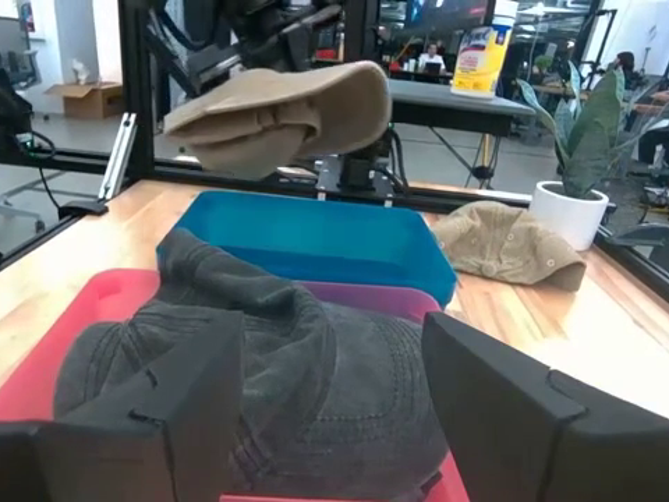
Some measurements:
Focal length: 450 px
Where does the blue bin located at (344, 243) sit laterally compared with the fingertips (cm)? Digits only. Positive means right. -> +4.6
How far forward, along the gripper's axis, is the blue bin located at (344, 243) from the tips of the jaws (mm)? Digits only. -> 411
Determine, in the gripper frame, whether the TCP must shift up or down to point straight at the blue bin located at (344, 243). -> down
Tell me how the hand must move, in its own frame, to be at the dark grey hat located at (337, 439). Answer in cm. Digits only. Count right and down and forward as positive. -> +1.0, +11.0, +8.2
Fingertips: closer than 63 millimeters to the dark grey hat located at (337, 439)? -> No
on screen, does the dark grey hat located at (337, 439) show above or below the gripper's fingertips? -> Below
